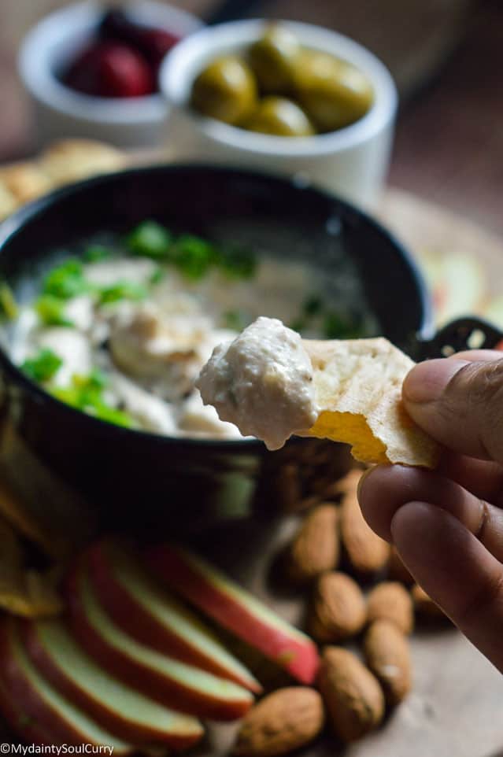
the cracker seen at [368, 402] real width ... 3.4 cm.
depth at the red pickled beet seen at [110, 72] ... 59.0 cm.
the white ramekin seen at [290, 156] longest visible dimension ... 8.2 cm.
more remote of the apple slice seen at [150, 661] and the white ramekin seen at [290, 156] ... The white ramekin.
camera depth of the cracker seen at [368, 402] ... 31.3 cm.
